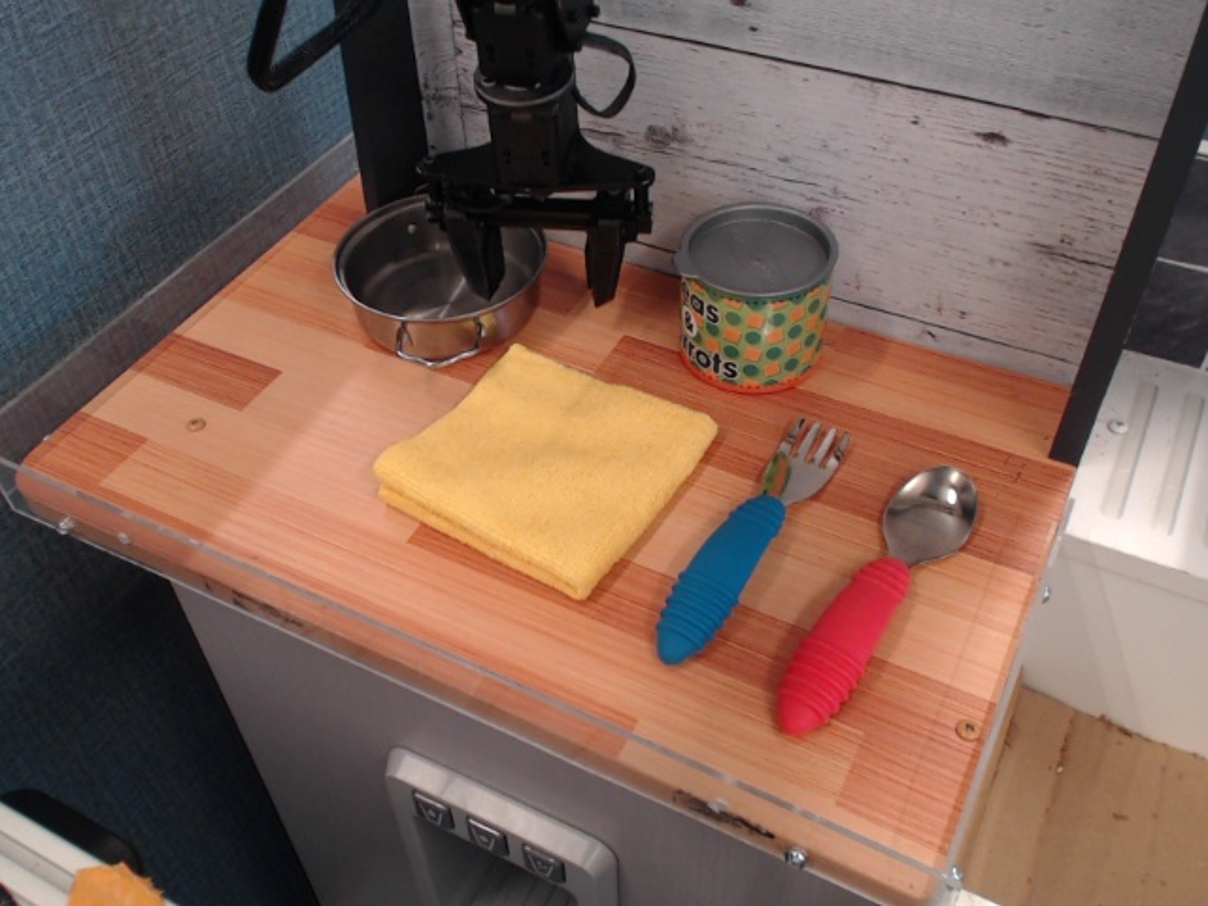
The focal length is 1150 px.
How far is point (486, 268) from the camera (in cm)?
52.0
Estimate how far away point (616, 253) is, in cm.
50.1
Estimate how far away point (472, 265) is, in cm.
51.8
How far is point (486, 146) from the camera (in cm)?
50.1
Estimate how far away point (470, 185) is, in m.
0.502
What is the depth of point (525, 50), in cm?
43.3
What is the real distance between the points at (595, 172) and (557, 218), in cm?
2.8
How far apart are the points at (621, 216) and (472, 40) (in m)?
0.093
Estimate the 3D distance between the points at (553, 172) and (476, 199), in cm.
4.8
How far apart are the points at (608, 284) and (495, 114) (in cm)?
9.5
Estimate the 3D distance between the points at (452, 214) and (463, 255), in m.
0.023
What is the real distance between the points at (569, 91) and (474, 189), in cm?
7.5
